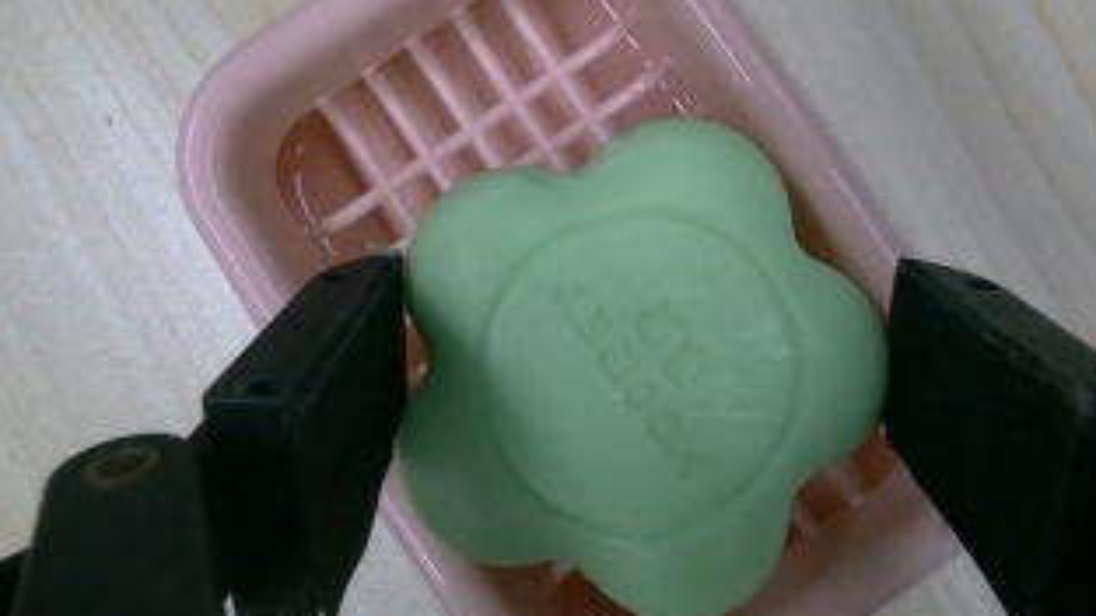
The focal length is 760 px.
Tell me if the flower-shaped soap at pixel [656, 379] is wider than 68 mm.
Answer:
no
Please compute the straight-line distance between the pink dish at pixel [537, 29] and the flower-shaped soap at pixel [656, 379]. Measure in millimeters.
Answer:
About 66 mm, straight-line.
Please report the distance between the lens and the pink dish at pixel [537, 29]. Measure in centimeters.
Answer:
Looks like 12.7 cm.
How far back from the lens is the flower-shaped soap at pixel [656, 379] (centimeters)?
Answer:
9.0 cm, roughly.
